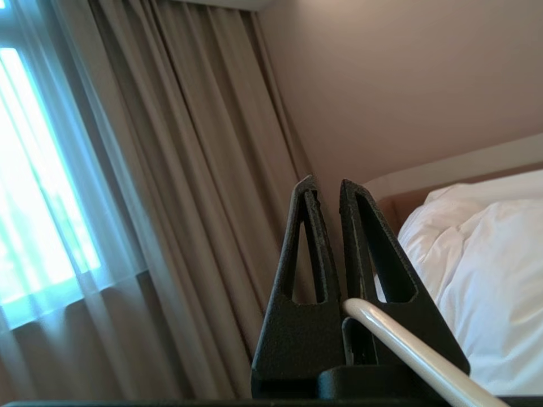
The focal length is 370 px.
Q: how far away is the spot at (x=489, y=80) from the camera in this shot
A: 1498 mm.
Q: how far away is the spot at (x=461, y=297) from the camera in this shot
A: 865 mm.
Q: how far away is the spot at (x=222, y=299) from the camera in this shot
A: 1711 mm.
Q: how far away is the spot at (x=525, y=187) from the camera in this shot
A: 1121 mm.
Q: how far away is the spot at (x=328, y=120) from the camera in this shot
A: 2102 mm.
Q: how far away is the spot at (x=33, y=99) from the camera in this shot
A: 1535 mm.
